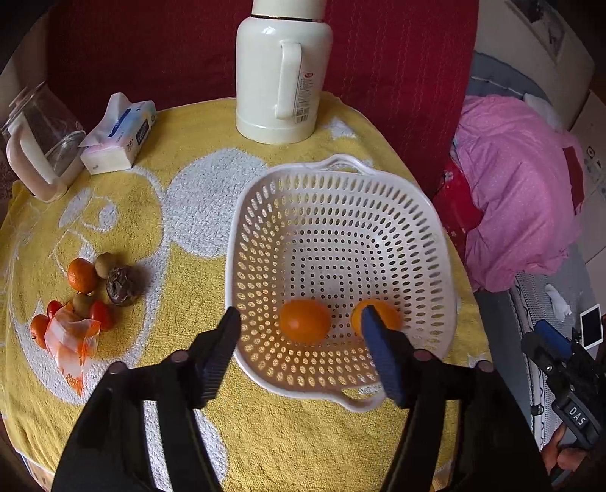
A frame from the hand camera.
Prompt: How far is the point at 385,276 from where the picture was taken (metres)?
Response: 0.225 metres

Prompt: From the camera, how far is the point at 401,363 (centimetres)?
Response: 7.1 centimetres

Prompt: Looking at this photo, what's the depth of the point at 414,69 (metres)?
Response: 0.605 metres

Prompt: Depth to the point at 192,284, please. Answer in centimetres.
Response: 20.2 centimetres

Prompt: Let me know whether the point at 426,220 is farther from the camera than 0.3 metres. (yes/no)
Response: no

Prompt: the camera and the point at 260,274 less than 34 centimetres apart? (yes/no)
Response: yes

